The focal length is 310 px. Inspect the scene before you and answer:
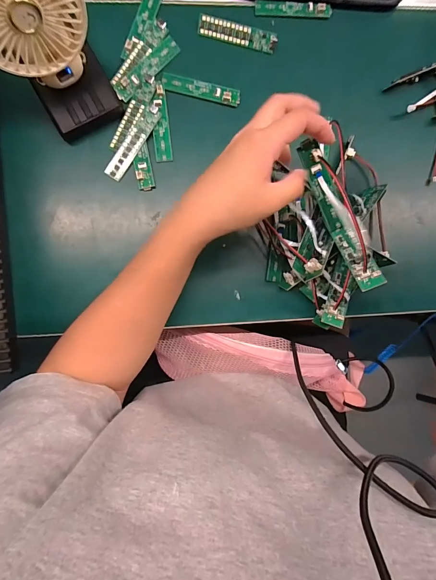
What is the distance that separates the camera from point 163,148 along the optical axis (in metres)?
0.33

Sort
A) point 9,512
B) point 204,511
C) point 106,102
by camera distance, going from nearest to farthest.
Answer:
point 9,512 < point 204,511 < point 106,102

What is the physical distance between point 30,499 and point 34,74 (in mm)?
318

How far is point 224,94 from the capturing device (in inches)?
13.08

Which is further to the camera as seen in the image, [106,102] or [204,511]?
[106,102]

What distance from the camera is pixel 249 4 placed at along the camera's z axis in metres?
0.34

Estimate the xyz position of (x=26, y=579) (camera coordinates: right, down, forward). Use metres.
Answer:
(-0.086, 0.131, 0.142)

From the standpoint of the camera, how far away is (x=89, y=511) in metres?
0.18

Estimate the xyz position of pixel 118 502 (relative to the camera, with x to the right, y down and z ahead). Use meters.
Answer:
(-0.060, 0.129, 0.192)

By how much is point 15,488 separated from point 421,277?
42.0 centimetres

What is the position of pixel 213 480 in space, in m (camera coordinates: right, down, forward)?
(-0.003, 0.131, 0.216)

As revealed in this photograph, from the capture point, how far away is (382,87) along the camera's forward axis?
1.183 ft

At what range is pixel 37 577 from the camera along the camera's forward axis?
144 mm

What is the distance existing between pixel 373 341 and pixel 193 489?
418 millimetres

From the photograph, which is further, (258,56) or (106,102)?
(258,56)

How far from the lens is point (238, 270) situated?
34.3 centimetres

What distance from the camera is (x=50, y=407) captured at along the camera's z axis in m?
0.23

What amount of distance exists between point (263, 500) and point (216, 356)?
185mm

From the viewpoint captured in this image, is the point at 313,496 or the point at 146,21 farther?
the point at 146,21

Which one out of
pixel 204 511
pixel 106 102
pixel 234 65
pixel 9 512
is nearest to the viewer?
pixel 9 512

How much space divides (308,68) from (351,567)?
17.74 inches

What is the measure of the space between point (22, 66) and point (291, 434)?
39.4 cm

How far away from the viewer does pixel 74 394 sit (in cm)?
25.3
